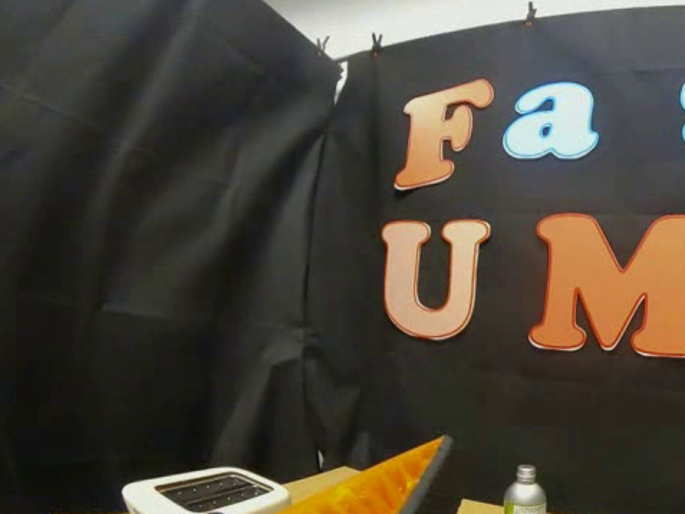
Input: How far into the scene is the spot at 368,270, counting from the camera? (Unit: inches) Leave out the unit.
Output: 52
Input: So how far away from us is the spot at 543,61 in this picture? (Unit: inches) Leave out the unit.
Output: 42
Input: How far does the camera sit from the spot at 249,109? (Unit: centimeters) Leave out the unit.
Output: 140
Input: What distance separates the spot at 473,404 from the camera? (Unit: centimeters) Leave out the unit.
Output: 100
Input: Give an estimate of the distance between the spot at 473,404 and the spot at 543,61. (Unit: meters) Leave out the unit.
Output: 1.02
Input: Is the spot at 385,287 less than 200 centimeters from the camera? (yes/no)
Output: yes
